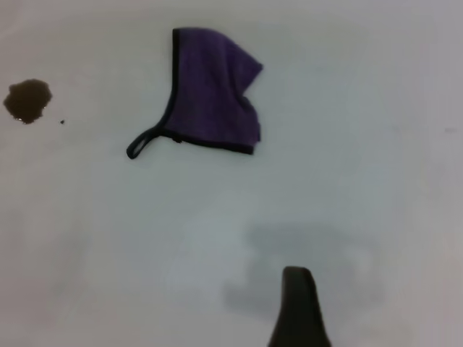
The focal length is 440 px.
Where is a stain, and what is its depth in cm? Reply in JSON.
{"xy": [30, 97], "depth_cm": 50.7}
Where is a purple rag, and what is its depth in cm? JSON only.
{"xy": [207, 113], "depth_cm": 49.5}
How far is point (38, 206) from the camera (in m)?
0.483
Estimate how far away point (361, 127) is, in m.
0.496
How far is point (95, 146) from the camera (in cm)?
49.5
